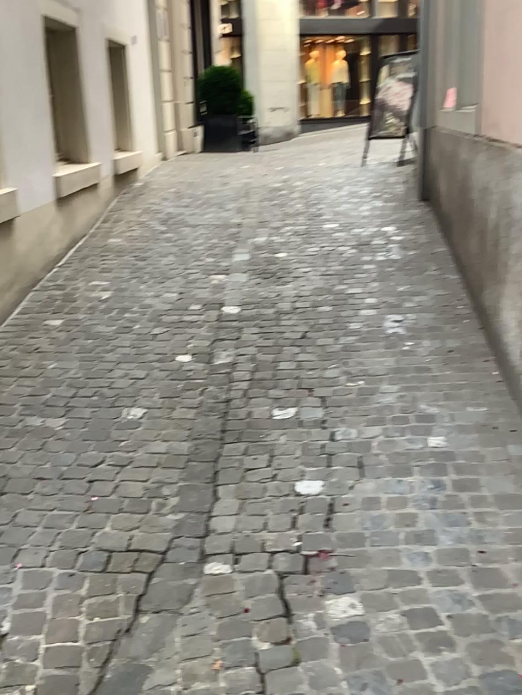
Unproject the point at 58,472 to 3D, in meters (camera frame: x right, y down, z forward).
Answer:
(-0.75, 0.46, 3.23)

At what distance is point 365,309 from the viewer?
4876 mm

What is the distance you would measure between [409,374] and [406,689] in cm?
201

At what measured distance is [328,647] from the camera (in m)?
2.24

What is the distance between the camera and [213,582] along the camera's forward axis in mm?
2575

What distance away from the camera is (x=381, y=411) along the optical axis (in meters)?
3.58

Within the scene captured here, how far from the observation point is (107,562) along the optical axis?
2.70 metres

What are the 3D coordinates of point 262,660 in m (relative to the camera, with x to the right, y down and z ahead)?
(0.00, 0.80, 2.23)

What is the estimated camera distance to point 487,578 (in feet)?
8.07

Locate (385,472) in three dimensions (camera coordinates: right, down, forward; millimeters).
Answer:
(444, 446, 3098)

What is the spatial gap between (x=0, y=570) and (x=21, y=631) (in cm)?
32

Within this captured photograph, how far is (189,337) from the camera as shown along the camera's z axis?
15.1ft

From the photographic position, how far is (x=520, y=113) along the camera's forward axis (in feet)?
11.9

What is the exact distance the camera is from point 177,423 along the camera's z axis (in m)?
3.61

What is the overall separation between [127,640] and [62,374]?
6.56 ft

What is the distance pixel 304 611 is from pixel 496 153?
2.40m
